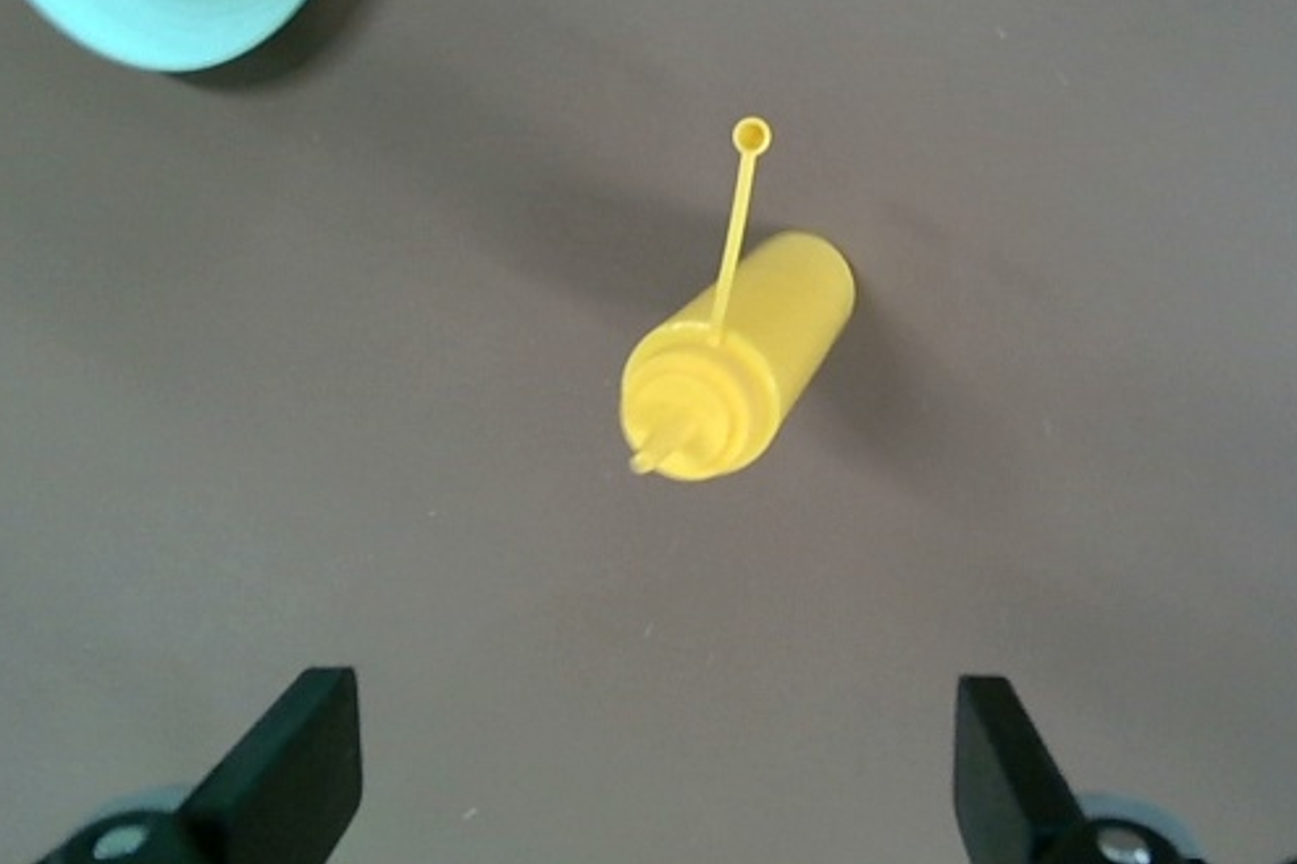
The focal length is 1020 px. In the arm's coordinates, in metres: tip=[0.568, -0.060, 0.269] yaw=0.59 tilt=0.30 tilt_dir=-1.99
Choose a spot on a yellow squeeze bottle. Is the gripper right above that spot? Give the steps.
Yellow squeeze bottle: at (712, 382)
Spot straight below the gripper: (867, 300)
Gap right in the picture ≈ -0.024 m
Gap up in the picture ≈ 0.013 m (as if seen from straight overhead; perspective puts the point's pixel below the landing spot)
Picture right, in the arm's axes = (cos(yaw), sin(yaw)) = (cos(0.59), sin(0.59)) = (0.831, 0.556)
Picture up, in the arm's axes = (-sin(yaw), cos(yaw)) = (-0.556, 0.831)
Move = gap right × picture right + gap up × picture up = -0.024 × (0.831, 0.556) + 0.013 × (-0.556, 0.831) = (-0.027, -0.003) m
Goal = tip + move = (0.568, -0.060) + (-0.027, -0.003) = (0.541, -0.063) m
Length of the move = √((-0.027)² + (-0.003)²) = 0.027 m
Lined up (within 0.02 m)? 0.027 ≥ 0.02, so no
